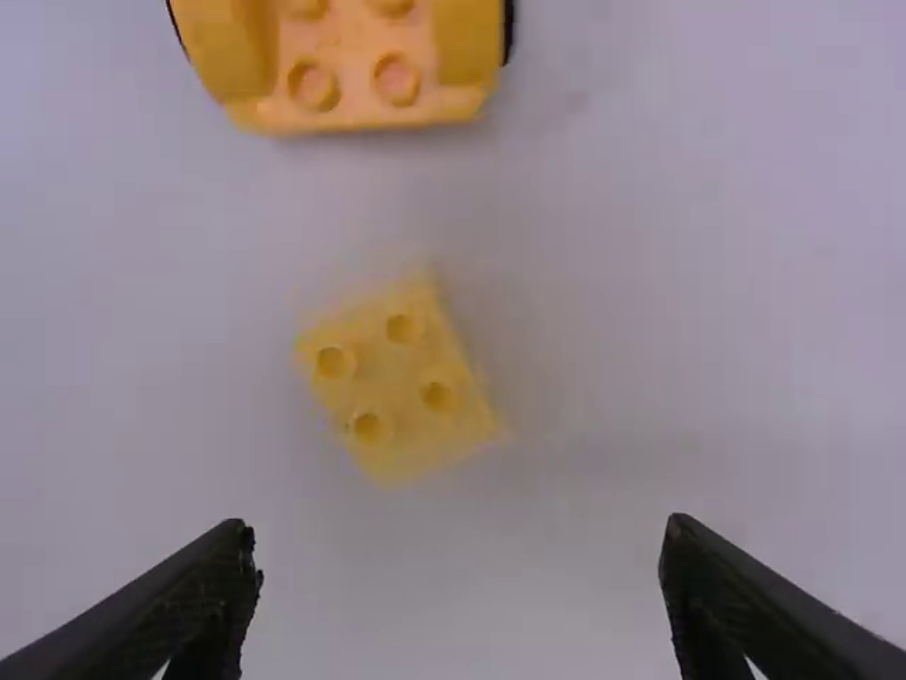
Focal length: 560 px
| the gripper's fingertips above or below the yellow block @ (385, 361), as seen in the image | below |
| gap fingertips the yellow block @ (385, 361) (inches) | 1.6 |
